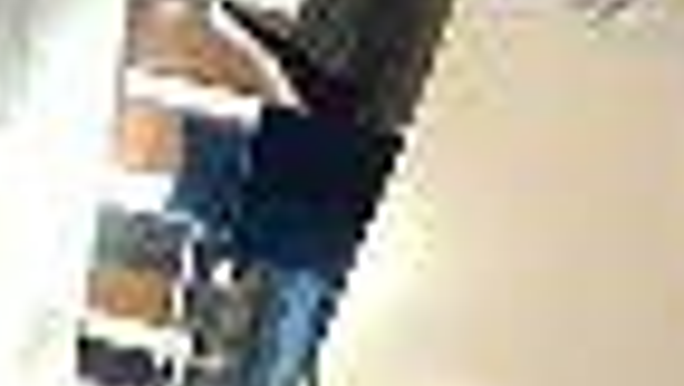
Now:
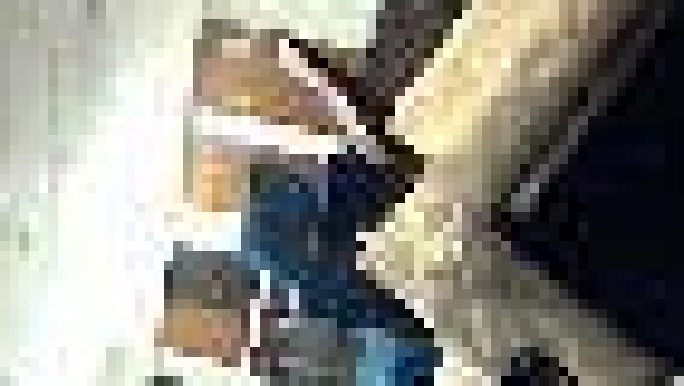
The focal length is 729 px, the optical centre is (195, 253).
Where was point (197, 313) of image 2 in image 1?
[124, 275]
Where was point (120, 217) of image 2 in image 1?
[49, 178]
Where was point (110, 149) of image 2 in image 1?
[41, 111]
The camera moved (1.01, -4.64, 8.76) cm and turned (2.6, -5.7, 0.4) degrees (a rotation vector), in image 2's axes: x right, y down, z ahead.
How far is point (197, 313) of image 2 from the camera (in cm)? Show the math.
Match in image 1: (124, 275)
Lens distortion: small
With the camera's turn undone = (124, 275) rotated by (-2.6, 5.7, -0.4) degrees = (197, 308)
Disparity in y = 308 − 313 = -5 px, too small to triangulate
Depth ≈ 630.1 cm
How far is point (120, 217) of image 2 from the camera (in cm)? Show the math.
Match in image 1: (49, 178)
Lens distortion: small
With the camera's turn undone = (49, 178) rotated by (-2.6, 5.7, -0.4) degrees = (123, 213)
Disparity in y = 213 − 217 = -4 px, too small to triangulate
Depth ≈ 612.5 cm
